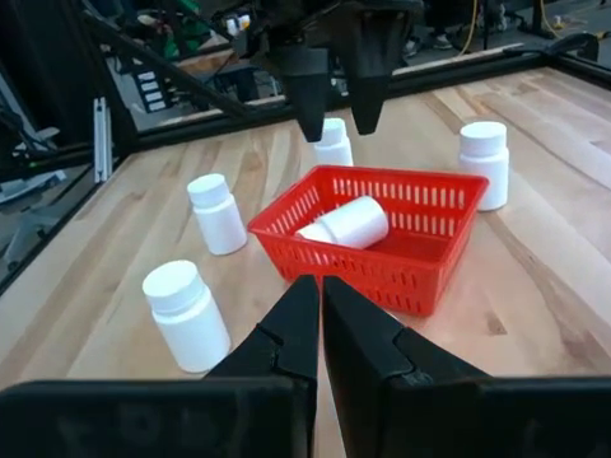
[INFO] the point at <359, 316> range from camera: 0.081 m.
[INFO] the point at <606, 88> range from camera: 0.548 m.
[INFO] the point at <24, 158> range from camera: 0.770 m.
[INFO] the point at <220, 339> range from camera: 0.283 m.
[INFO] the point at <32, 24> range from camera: 2.691 m.
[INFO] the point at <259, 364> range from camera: 0.061 m.
